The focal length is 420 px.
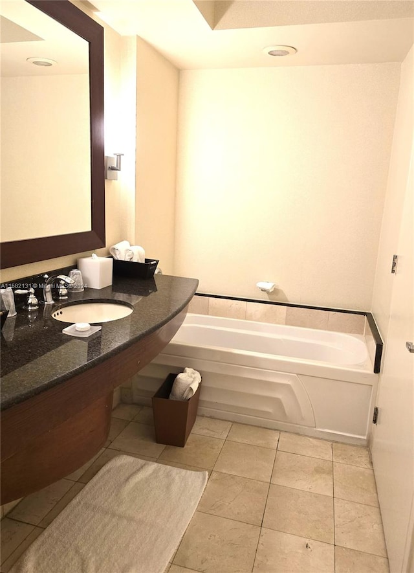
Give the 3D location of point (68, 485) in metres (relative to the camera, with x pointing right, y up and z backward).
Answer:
(-0.66, -0.95, -2.00)

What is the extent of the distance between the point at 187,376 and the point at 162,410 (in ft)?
0.79

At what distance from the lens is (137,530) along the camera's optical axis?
1.74 metres

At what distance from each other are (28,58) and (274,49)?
1474 mm

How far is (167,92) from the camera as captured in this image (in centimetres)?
288

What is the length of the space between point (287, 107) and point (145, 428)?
91.8 inches

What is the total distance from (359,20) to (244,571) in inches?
98.5

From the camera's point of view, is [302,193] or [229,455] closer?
[229,455]

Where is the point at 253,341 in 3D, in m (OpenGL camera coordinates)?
(0.35, -0.41, -3.12)

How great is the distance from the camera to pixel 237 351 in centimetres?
258

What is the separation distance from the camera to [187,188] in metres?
3.21

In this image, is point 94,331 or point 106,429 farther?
point 106,429

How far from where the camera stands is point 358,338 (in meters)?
2.91

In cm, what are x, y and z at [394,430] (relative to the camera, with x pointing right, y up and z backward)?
(80, -61, -177)

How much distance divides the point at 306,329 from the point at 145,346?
69.3 inches

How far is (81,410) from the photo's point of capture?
1.28m

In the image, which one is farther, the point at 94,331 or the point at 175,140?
the point at 175,140

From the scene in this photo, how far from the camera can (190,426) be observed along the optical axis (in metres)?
2.45

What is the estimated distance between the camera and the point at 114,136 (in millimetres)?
2410

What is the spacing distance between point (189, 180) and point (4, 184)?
176 centimetres

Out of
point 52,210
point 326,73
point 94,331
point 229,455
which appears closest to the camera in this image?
point 94,331

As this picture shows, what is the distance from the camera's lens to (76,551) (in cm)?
162

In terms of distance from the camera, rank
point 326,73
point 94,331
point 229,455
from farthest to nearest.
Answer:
point 326,73
point 229,455
point 94,331
